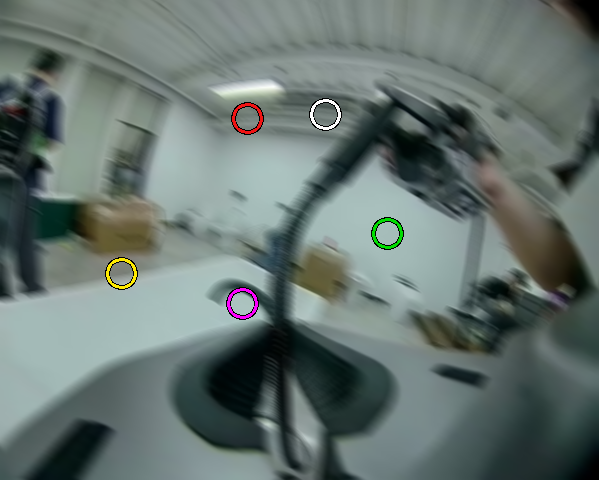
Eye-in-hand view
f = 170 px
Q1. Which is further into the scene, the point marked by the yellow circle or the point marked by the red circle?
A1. The point marked by the red circle

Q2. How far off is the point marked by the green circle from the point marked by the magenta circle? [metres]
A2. 2.62 m

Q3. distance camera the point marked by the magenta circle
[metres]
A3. 1.10 m

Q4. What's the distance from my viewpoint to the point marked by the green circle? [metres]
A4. 2.79 m

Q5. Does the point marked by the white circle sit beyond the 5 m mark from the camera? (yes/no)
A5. No

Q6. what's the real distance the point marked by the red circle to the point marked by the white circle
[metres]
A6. 1.62 m

